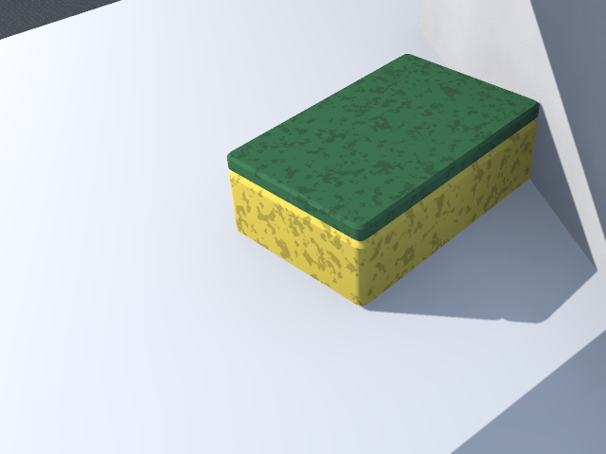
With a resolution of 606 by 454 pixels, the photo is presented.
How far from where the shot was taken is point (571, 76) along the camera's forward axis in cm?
26.1

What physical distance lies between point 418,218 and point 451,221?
2.1 centimetres

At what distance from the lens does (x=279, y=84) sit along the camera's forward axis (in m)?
0.373

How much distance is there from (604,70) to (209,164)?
0.151m

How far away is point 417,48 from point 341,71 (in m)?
0.040

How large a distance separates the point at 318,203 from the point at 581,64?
9.0 cm

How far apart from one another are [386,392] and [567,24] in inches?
4.92

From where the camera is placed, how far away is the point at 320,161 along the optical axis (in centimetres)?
26.5

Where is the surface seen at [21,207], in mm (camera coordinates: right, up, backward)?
(-104, 7, -312)

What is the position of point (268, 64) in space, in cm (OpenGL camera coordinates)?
(-1.6, 7.5, -38.9)

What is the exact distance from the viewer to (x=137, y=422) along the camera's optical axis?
22.9 cm

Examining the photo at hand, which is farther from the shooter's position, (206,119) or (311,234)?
(206,119)

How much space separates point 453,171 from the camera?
0.261 meters

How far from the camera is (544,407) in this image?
0.225 meters

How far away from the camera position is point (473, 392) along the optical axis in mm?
231

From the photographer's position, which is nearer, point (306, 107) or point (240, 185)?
point (240, 185)

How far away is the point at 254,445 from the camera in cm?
22.1

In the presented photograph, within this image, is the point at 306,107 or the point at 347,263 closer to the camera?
the point at 347,263

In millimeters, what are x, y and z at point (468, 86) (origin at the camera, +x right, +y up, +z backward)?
(58, 50, -297)

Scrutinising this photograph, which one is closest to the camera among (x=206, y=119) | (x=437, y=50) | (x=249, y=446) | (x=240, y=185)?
(x=249, y=446)

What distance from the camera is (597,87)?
246mm

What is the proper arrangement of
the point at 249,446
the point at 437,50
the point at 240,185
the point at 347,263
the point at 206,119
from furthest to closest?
1. the point at 437,50
2. the point at 206,119
3. the point at 240,185
4. the point at 347,263
5. the point at 249,446

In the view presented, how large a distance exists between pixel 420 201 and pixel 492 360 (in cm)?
5.2
